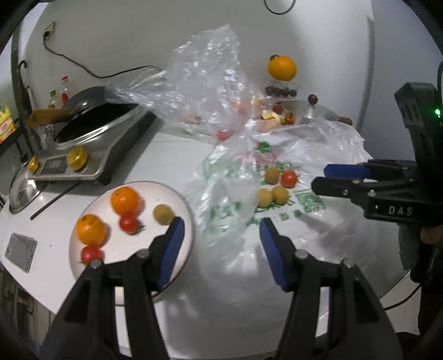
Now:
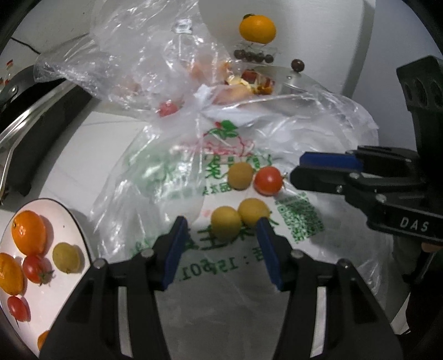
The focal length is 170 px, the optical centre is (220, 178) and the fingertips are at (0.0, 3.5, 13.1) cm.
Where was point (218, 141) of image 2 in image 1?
[259, 154]
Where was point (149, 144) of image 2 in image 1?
[222, 155]
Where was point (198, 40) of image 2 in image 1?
[240, 85]
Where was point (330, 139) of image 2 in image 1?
[330, 152]
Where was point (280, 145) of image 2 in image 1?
[297, 157]
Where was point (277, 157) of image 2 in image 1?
[296, 166]
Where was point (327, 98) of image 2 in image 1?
[329, 125]
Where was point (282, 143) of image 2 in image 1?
[298, 156]
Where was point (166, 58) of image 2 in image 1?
[221, 99]
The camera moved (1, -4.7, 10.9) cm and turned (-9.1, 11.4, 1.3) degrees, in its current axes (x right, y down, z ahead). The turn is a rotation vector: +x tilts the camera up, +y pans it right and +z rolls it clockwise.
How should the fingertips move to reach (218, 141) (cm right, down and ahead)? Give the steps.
In image 1: (259, 154)
Lens distortion: small
Corrected for the turn = (259, 154) rotated by (9.1, -11.4, -1.3) degrees = (224, 126)
Disparity in y = 126 - 141 = -15 px
Pixels from centre = 126 - 178 = -52 px
Depth = (focal length * move down - pixels from centre * move ahead) / disparity = (170 * (-4.7) - (-52) * 10.9) / (-15) = (-799 - (-566.8)) / (-15) = -232.2 / (-15) = 15.5 cm
Right of the camera = (x - centre x) * depth / focal length = (218 - 220) * 15.5 / 170 = -0.2 cm
Down from the camera = (y - centre y) * depth / focal length = (141 - 178) * 15.5 / 170 = -3.4 cm
Offset = (right, down, depth) - fingertips = (-0.2, -3.4, 15.5) - (0.0, 3.5, 13.1) = (-0.2, -6.9, 2.4) cm
Would the fingertips close on that exact spot? no
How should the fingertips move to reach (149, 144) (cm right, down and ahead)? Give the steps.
In image 1: (222, 155)
Lens distortion: too large to triangulate
Depth: about 14.2 cm
Right of the camera: about -6.4 cm
Down from the camera: about -3.1 cm
Offset = (right, down, depth) - fingertips = (-6.4, -3.1, 14.2) - (0.0, 3.5, 13.1) = (-6.4, -6.6, 1.1) cm
Would the fingertips close on that exact spot? no
